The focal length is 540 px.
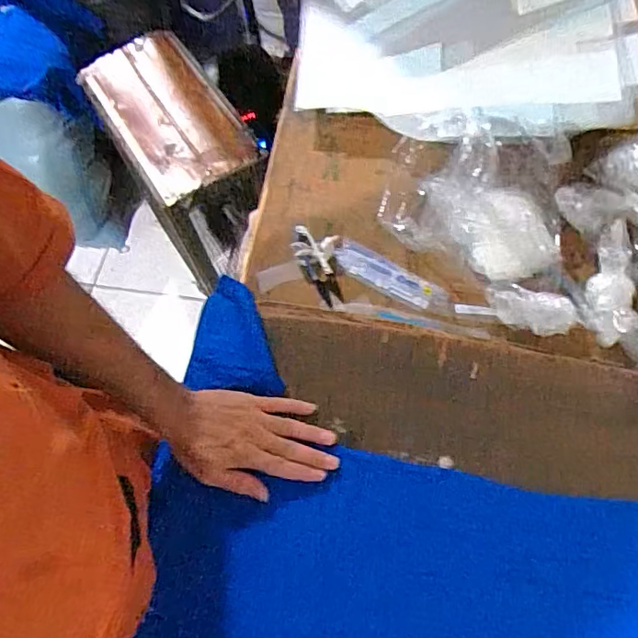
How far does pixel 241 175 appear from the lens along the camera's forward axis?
1.086 metres

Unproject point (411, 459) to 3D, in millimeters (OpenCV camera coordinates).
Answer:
(99, 151, 581)

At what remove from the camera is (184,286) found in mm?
1680

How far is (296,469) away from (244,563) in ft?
0.362

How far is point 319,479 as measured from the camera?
1.879ft

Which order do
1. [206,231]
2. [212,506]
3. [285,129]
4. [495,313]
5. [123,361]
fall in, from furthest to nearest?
[206,231] > [285,129] > [495,313] > [212,506] > [123,361]

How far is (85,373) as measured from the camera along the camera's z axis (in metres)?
0.498

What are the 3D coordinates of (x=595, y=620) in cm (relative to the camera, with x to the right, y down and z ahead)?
(26.3, 28.8, 51.4)

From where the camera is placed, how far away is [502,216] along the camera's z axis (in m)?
0.703

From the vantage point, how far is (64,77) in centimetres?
134.3

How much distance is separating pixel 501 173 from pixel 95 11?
1.208 metres

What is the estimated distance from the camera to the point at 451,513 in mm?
565

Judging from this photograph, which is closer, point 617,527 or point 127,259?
point 617,527

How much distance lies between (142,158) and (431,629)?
3.261 feet

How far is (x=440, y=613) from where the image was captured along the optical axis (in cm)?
54.6

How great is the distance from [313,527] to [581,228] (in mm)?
492

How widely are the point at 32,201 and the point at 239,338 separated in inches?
11.27

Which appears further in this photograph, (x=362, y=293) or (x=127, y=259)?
(x=127, y=259)

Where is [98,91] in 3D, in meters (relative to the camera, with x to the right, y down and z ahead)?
(-0.485, -0.501, 1.188)

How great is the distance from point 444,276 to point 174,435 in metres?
0.387

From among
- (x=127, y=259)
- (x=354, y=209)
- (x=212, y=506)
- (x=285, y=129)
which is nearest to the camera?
(x=212, y=506)

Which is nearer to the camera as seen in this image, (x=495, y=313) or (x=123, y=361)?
(x=123, y=361)

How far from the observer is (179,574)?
0.556 metres
